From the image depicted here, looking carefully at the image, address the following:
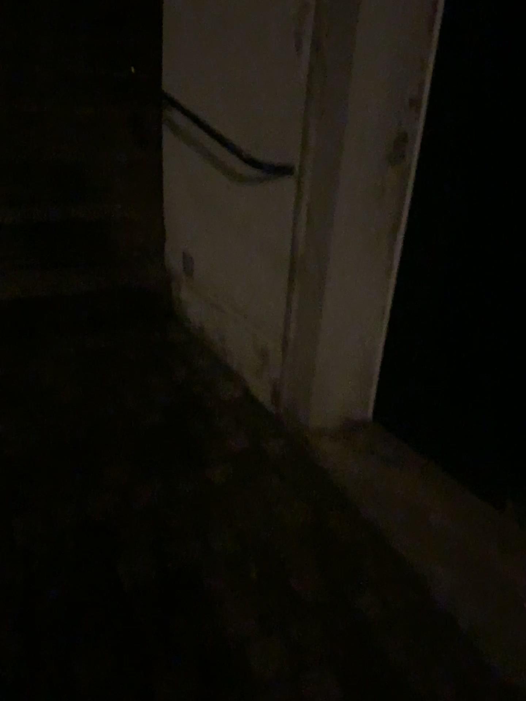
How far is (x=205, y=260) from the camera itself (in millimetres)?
2137

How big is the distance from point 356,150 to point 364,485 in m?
0.86

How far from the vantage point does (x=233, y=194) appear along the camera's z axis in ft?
6.23

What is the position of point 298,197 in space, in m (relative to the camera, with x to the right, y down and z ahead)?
(0.10, -0.39, 1.58)

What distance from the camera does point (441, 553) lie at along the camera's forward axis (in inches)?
53.6

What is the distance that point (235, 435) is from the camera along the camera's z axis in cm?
184

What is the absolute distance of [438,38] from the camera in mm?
1366

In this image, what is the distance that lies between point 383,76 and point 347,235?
370mm

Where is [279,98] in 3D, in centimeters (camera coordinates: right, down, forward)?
(5, -66, 160)

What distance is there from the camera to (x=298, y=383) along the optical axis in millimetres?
1722

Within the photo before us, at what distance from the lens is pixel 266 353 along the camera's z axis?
1.87 meters

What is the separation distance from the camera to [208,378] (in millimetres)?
2088

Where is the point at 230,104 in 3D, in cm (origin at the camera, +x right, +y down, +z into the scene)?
(-10, -74, 183)

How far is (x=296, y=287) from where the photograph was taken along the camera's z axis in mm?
1668
